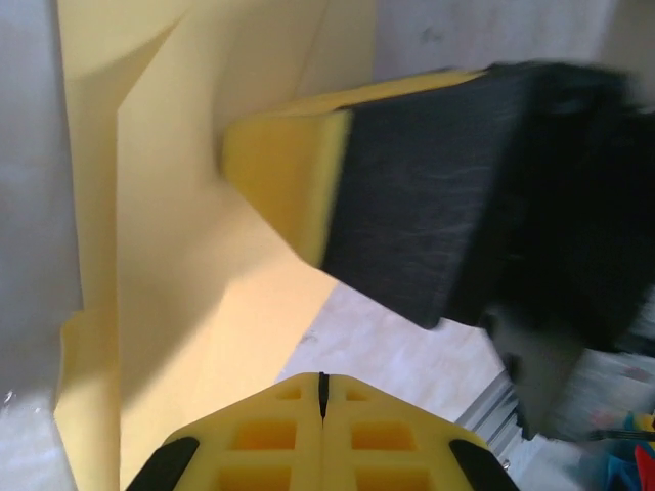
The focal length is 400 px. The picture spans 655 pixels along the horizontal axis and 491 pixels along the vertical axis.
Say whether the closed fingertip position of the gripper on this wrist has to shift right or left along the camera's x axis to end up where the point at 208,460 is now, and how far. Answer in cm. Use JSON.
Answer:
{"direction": "left", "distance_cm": 1.7}

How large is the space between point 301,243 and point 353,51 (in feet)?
0.26

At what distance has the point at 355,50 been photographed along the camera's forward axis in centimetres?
13.4

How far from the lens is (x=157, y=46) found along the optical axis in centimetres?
9.5

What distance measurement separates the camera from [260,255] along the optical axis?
127mm

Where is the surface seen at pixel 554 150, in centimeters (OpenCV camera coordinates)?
(4.9, -2.1, 8.4)

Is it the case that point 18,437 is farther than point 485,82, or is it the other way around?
point 18,437

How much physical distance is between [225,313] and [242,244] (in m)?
0.02

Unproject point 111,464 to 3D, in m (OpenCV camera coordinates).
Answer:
(-0.058, 0.060, 0.110)

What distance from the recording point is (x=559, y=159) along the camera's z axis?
85 millimetres

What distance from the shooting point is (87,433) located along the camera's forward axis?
10.4cm

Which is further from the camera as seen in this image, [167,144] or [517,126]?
[167,144]

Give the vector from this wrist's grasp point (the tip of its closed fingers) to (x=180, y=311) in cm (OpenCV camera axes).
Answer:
(-4.0, -1.7, 2.0)

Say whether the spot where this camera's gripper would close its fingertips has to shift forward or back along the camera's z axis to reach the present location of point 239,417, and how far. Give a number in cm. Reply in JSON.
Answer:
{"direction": "back", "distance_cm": 2.3}

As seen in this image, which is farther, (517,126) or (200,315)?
(200,315)

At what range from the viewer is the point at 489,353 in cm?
25.8

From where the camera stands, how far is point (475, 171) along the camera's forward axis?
0.08 m

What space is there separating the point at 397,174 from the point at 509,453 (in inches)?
12.90

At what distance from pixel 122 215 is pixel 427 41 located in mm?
129

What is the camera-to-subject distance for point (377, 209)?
8.4cm

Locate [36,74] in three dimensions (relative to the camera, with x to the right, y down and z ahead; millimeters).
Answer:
(-58, -36, 81)

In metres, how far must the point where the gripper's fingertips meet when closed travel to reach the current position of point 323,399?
0.02

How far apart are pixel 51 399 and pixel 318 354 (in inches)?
3.42

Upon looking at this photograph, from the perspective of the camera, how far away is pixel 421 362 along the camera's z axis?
205mm

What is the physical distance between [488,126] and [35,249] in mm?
98
